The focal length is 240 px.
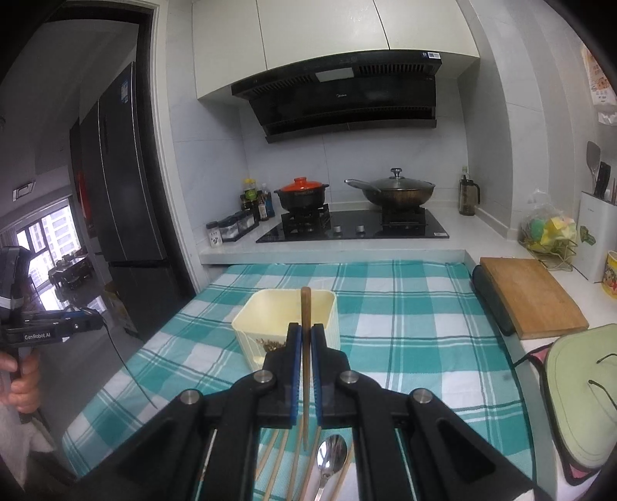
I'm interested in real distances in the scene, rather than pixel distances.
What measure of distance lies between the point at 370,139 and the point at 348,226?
511 millimetres

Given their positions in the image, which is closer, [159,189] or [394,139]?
[159,189]

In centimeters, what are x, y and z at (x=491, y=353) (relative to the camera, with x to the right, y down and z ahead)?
(35.8, 16.6, 32.5)

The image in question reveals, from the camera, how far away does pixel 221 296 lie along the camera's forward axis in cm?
70.2

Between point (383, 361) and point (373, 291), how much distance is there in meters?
0.239

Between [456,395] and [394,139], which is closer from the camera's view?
[456,395]

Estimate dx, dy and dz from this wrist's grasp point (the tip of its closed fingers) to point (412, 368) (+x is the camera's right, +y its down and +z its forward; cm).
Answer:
(18.9, 14.2, 22.8)

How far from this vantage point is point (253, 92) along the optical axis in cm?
81.1

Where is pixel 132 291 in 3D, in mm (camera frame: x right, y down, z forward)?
(-1079, 154, 1202)

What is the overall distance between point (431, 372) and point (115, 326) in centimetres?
268.3

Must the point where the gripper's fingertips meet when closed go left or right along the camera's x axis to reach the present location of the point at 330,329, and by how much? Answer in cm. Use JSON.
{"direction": "right", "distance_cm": 3.8}

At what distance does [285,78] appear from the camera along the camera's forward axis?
0.718m

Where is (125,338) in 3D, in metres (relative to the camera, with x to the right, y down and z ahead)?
(-1.686, 0.675, 1.690)

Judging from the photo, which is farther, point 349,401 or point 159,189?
point 159,189

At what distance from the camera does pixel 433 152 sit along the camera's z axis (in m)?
0.960

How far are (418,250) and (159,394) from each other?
2.543 feet

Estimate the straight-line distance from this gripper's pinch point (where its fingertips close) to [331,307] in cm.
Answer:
28.6

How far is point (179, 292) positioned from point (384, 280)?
89.4cm

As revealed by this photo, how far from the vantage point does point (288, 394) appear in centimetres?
7.0

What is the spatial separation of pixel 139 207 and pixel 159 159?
0.292 metres

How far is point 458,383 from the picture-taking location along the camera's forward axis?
0.298 metres

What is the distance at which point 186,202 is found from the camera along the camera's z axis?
853mm

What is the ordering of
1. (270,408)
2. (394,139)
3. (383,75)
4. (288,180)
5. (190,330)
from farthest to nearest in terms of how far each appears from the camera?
(288,180)
(394,139)
(383,75)
(190,330)
(270,408)

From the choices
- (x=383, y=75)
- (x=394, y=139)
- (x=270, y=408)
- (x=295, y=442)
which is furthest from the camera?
(x=394, y=139)

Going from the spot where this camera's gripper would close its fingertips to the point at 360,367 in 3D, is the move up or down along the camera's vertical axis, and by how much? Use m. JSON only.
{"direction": "down", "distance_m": 0.143}

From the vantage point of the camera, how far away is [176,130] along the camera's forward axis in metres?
0.745

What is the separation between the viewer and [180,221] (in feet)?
2.716
